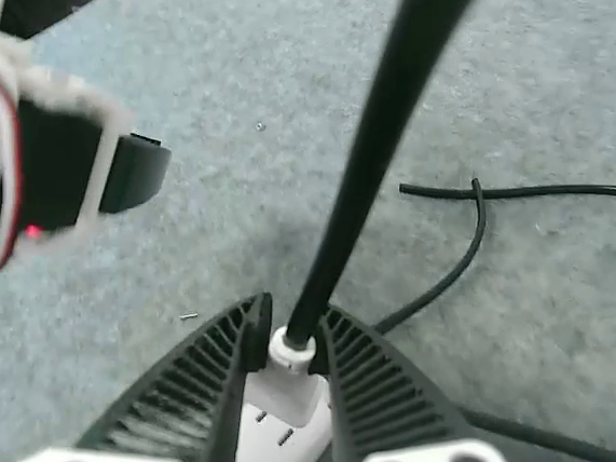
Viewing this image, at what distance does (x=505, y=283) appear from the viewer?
21.1 centimetres

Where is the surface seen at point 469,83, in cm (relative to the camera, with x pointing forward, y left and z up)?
(29.7, -10.0, 9.1)

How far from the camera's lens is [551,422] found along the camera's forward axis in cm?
17.4

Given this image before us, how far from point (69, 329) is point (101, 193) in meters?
0.14

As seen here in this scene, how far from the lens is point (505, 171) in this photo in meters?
0.25

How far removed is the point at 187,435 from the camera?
0.267 feet

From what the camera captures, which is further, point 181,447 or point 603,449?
point 603,449

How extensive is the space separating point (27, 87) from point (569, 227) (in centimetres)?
21.6

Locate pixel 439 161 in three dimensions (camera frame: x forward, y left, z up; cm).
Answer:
(26.4, -7.2, 3.8)

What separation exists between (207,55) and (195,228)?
17.7cm

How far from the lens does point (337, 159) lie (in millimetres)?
281

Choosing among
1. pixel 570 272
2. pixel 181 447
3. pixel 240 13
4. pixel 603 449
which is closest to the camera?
pixel 181 447

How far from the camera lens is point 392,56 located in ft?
0.19

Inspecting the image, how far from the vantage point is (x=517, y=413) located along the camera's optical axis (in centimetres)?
17.9

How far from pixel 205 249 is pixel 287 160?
0.07 metres

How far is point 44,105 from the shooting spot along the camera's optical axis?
0.12 metres

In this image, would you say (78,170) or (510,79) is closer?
(78,170)
